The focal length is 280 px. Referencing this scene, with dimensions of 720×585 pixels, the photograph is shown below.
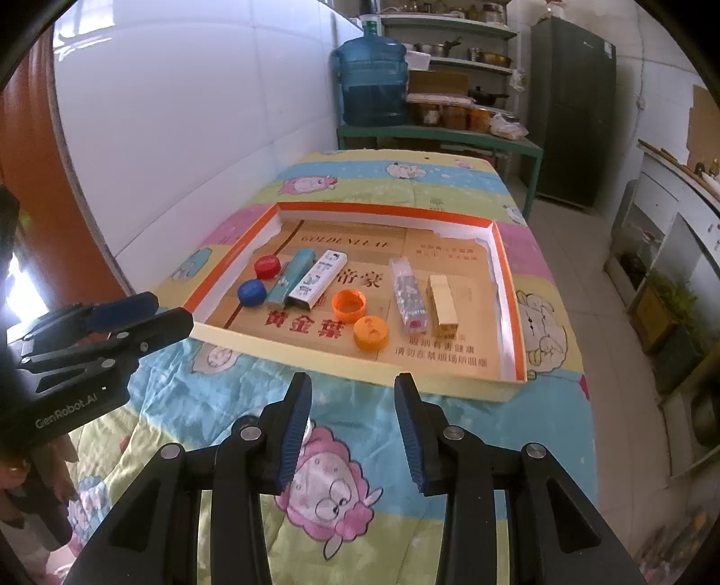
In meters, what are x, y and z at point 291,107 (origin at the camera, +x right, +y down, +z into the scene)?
(-0.162, -0.521, 0.568)

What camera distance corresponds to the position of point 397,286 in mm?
247

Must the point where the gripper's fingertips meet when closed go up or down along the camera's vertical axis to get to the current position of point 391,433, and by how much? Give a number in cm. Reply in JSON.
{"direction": "down", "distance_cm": 4.9}

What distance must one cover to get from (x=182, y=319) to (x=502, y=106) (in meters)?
2.376

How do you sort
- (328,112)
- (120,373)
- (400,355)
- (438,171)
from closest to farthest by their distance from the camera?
(120,373)
(400,355)
(438,171)
(328,112)

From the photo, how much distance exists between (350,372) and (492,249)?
0.226m

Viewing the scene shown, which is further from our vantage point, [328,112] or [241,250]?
[328,112]

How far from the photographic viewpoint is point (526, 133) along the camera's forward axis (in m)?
0.788

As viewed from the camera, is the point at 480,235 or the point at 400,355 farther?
the point at 480,235

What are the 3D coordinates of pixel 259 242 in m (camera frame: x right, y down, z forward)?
(-0.124, -0.087, 0.342)

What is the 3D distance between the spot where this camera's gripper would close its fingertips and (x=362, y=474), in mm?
77

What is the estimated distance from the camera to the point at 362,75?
775 mm

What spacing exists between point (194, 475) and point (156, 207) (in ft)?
1.211

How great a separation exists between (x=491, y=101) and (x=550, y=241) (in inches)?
47.06

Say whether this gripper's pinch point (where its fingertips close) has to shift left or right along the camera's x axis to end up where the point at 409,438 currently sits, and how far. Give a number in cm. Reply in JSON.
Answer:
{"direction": "right", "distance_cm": 1.8}

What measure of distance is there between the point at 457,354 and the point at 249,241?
27.1 centimetres

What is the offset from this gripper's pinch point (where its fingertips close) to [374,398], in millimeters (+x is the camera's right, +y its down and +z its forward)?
(14, 29, 67)

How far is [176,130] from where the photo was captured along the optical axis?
0.278 meters

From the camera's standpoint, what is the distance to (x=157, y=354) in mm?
234

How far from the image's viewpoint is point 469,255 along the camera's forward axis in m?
0.302

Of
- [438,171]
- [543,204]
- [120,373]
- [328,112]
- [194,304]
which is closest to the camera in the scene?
[120,373]

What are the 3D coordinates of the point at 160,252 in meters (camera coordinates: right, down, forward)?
(-0.269, -0.079, 0.313)

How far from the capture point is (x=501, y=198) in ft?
1.405

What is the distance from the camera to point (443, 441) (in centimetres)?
7.4

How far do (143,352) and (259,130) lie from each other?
0.549m

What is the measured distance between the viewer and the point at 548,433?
0.159 meters
